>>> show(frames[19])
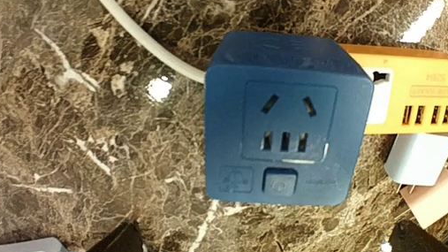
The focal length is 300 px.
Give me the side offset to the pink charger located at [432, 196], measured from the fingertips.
Right by 128 millimetres

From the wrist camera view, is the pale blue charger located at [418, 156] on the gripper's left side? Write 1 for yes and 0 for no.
0

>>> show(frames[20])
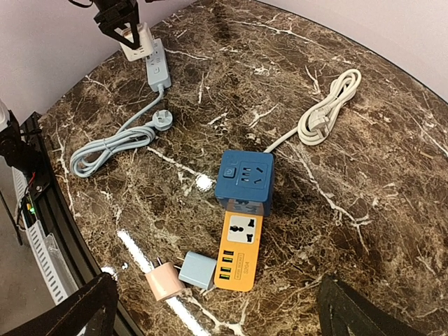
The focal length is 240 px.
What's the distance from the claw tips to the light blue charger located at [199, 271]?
209 millimetres

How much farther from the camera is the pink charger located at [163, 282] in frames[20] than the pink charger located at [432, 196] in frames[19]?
88 millimetres

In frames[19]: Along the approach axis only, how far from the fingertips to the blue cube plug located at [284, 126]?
28 millimetres

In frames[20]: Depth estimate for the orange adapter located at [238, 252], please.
284 millimetres

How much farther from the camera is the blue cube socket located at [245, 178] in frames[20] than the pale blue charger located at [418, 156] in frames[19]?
74 millimetres

